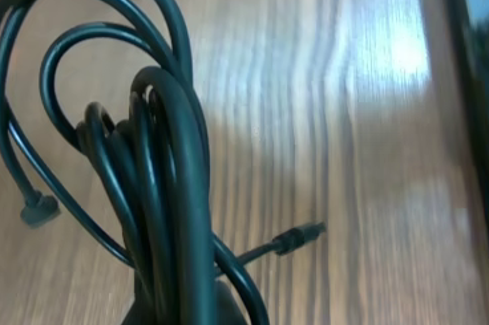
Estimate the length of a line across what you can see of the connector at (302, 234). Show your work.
Actual size ≈ 3.5 cm
Edge pixels: (277, 247), (323, 224)
Size in the image = √((323 − 277)² + (247 − 224)²) = 51 px
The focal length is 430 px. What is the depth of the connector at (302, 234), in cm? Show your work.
Depth = focal length × actual size ÷ size in the image = 430 × 3.5 ÷ 51 = 29.5 cm
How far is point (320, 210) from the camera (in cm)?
29.0
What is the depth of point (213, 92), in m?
0.325
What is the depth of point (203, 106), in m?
0.321
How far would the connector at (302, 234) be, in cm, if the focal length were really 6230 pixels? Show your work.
Depth = focal length × actual size ÷ size in the image = 6230 × 3.5 ÷ 51 = 427.5 cm
